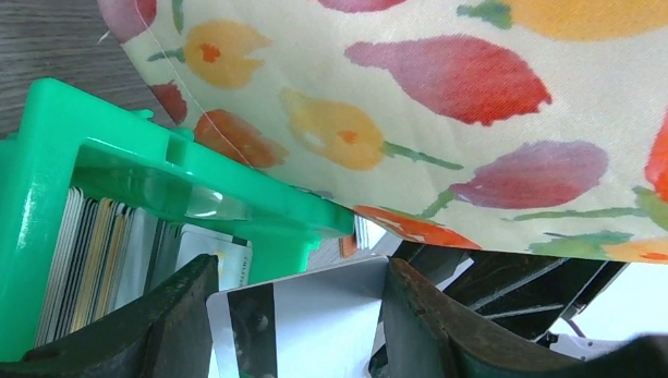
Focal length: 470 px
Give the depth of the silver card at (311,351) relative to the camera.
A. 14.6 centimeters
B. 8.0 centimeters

A

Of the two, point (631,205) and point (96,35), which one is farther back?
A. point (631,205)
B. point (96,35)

B

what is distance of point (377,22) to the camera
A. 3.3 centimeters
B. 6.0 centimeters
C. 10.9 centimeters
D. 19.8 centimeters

C

